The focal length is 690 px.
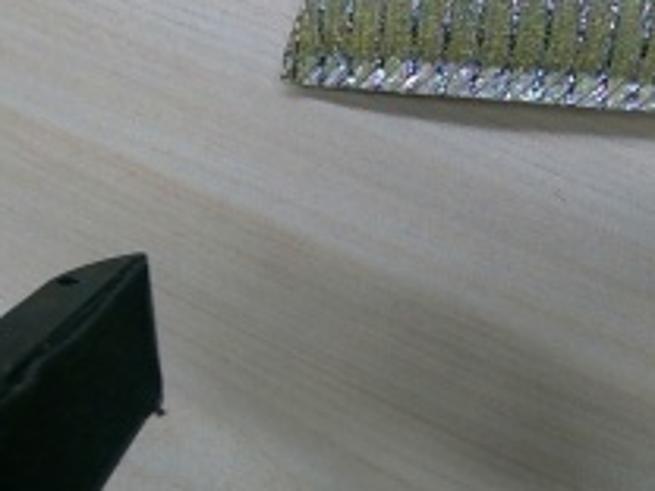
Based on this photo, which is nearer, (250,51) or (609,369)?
(609,369)

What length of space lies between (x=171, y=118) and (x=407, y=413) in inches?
3.15

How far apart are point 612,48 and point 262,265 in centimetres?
8.5

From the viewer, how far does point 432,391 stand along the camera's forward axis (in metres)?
0.14

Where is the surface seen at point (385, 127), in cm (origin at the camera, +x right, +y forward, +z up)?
(1.3, 14.6, 2.5)

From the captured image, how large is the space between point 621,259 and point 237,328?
0.08 m

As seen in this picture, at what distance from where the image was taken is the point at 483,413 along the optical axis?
0.440 ft

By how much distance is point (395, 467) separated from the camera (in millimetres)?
135

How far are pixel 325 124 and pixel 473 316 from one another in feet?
0.17

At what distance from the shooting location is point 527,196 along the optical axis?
5.48 inches

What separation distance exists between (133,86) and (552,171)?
92mm

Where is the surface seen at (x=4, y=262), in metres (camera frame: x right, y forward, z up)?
(-0.067, 0.152, -0.004)

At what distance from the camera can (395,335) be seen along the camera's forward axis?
0.14 meters

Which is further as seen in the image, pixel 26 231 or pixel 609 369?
pixel 26 231

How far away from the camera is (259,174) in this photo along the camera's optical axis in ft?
0.48

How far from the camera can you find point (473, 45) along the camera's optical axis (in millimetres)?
141

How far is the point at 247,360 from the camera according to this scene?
14.2 centimetres

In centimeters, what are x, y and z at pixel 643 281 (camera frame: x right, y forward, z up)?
(6.5, 13.4, -0.7)

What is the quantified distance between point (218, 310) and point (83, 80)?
59mm

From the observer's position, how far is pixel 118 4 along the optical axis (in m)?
0.16
